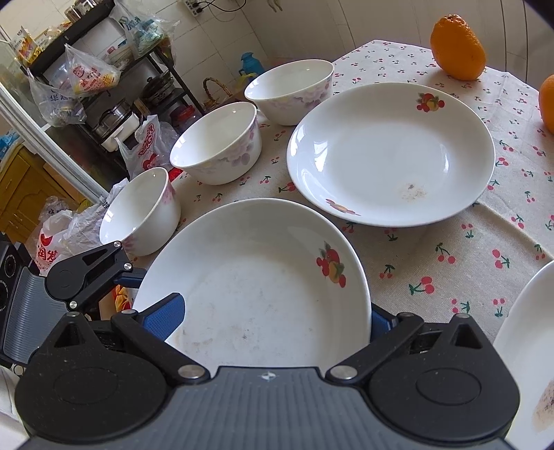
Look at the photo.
distance the spot at pixel (228, 71) to the spot at pixel (154, 165) (metres)	0.93
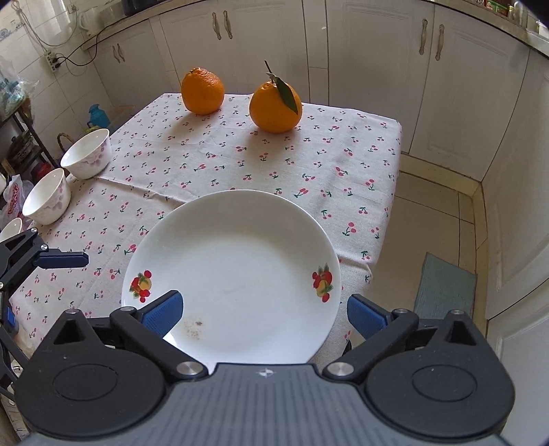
distance the spot at pixel (98, 198) to the spot at pixel (307, 157) (metres)	0.33
